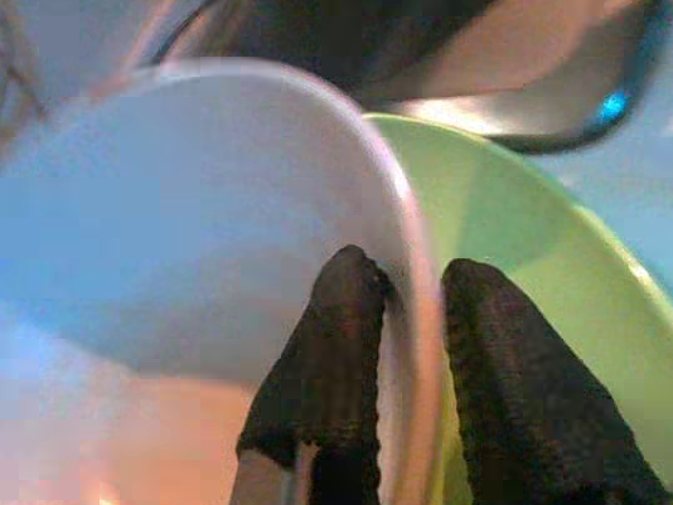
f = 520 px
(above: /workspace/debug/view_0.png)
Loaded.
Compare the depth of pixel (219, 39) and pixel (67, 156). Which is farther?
pixel (219, 39)

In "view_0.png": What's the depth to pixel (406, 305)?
8.3 cm

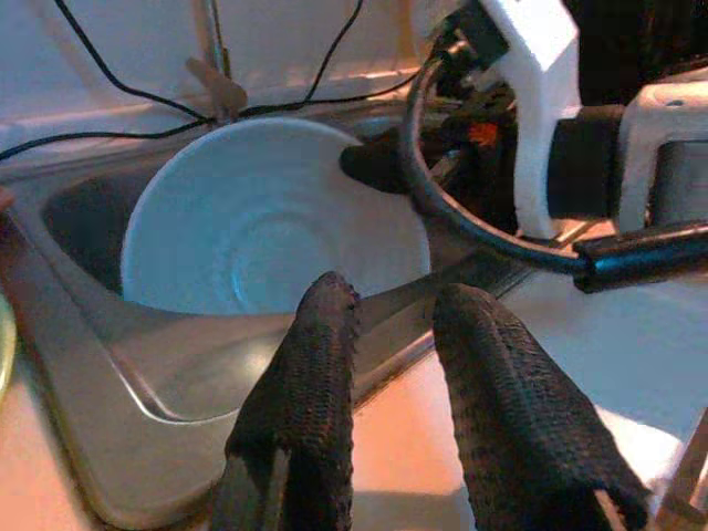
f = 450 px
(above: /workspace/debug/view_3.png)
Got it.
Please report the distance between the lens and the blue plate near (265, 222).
27.3 cm

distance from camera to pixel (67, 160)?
43.4 cm

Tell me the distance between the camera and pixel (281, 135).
25.0 cm

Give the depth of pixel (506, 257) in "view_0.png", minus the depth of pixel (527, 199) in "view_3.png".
-3.3 cm

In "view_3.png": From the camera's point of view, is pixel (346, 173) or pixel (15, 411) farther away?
pixel (346, 173)

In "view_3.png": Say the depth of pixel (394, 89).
73.8 cm

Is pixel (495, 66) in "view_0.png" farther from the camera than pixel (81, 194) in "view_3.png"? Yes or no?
no

